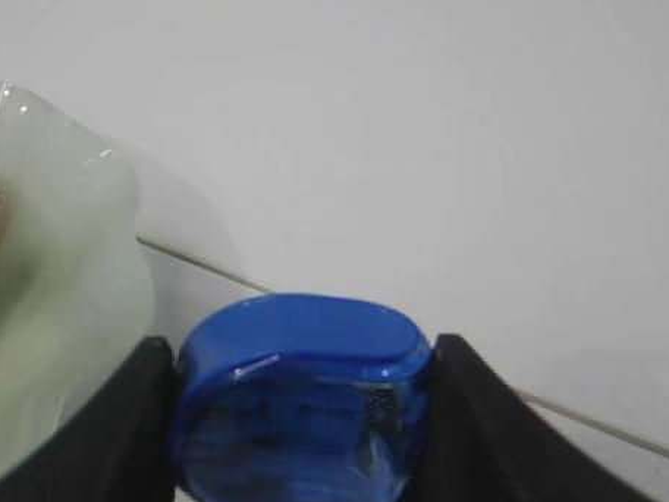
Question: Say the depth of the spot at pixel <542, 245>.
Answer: It's about 15.4 inches away.

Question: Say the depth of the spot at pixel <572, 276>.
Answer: It's about 15.0 inches away.

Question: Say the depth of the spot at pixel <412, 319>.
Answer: It's about 13.8 inches away.

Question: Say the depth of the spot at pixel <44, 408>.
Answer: It's about 9.6 inches away.

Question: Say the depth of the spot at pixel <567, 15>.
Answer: It's about 20.7 inches away.

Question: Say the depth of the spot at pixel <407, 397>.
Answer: It's about 4.4 inches away.

